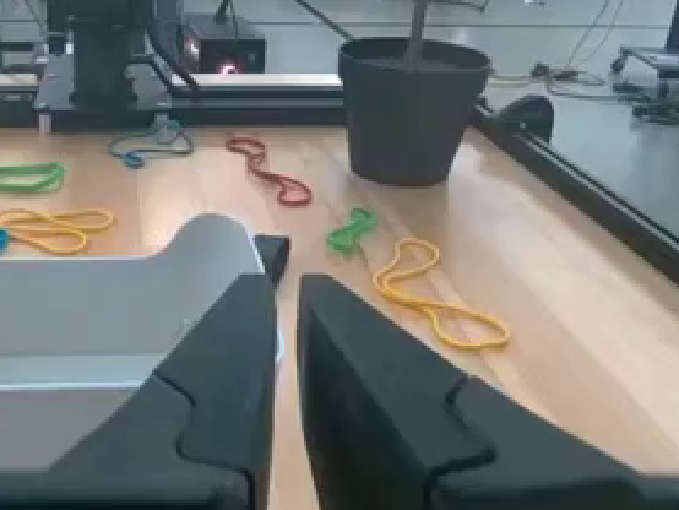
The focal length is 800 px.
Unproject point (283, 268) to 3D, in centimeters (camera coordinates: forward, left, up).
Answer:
(50.3, 3.7, -0.8)

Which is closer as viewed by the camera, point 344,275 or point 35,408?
point 35,408

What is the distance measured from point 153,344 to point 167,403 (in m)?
0.342

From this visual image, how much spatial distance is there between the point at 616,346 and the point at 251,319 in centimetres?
41.6

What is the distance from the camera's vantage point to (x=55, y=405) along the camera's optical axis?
25.1 cm

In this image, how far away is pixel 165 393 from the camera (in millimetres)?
72

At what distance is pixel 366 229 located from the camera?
1.885 feet

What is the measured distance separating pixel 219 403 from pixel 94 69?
2.218 feet

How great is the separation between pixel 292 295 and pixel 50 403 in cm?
24.3

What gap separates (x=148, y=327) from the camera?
39.7 centimetres

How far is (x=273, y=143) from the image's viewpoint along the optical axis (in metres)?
0.721

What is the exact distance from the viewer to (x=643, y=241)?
59.1 centimetres

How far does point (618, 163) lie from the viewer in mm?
3328

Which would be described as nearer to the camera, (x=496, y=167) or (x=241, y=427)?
(x=241, y=427)

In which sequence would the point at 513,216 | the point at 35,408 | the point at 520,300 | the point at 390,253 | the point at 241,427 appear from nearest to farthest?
the point at 241,427 < the point at 35,408 < the point at 520,300 < the point at 390,253 < the point at 513,216

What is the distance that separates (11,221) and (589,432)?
377 mm

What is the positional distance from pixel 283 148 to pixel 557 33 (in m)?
3.965

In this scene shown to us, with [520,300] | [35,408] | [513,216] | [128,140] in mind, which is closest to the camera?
[35,408]

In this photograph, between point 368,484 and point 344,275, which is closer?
point 368,484

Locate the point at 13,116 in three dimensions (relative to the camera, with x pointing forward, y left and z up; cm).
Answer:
(68.9, 30.0, 12.7)

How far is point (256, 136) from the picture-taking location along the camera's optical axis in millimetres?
736

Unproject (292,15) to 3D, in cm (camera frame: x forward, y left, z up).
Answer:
(383.0, 23.3, 116.4)

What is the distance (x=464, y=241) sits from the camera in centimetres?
58.0
